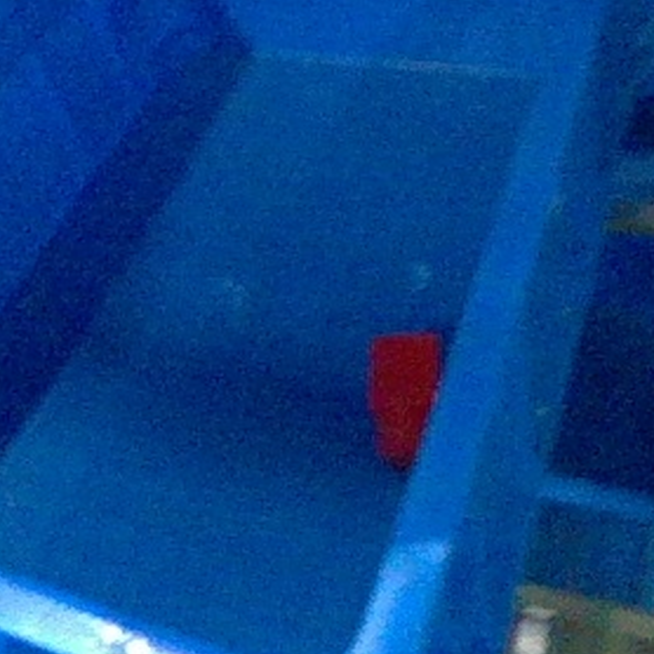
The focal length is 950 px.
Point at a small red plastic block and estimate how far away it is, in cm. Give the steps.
Location: (405, 361)
Endpoints: (399, 466), (407, 335)
Span in the image = sqrt((407 - 399)**2 + (466 - 335)**2) = 131 px
True span ~ 5.8 cm
Distance = focal length * true span / span in the image = 950 * 5.8 / 131 = 42.1 cm
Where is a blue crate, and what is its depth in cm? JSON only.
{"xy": [231, 125], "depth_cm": 64.1}
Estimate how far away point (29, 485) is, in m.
0.47
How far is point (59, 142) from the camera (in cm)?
55.9
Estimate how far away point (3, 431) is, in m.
0.49
